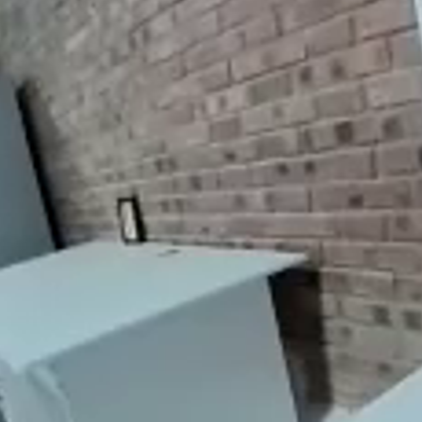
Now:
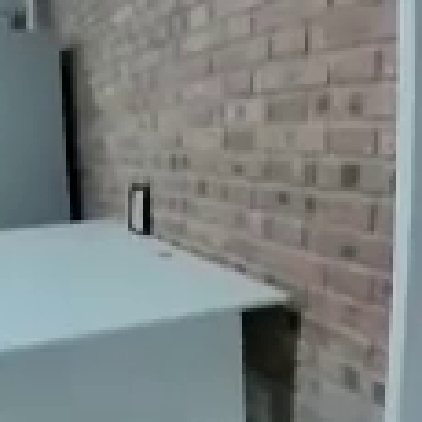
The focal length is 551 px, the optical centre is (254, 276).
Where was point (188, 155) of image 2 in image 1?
[174, 156]
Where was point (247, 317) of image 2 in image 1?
[272, 281]
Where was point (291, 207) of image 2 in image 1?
[292, 175]
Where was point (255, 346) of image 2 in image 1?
[283, 309]
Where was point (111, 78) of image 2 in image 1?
[74, 104]
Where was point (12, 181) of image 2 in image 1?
out of view
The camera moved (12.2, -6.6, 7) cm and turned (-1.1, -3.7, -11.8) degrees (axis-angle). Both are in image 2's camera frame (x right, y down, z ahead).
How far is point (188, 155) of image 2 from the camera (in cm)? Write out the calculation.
In image 1: (174, 156)
Lens distortion: small
Without the rotation = (174, 156) rotated by (1.1, 3.7, 11.8) degrees = (237, 135)
Disparity in x = 237 - 188 = 49 px
Pixels from centre = 237 - 254 = -17 px
Depth = (focal length * move right - pixels from centre * move ahead) / disparity = (551 * 12.2 - (-17) * 7) / 49 = (6722.2 - (-119)) / 49 = 6841.2 / 49 = 139.6 cm
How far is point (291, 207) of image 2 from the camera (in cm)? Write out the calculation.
In image 1: (292, 175)
Lens distortion: small
Without the rotation = (292, 175) rotated by (1.1, 3.7, 11.8) degrees = (349, 177)
Disparity in x = 349 - 291 = 58 px
Pixels from centre = 349 - 254 = 95 px
Depth = (focal length * move right - pixels from centre * move ahead) / disparity = (551 * 12.2 - 95 * 7) / 58 = (6722.2 - 665) / 58 = 6057.2 / 58 = 104.4 cm
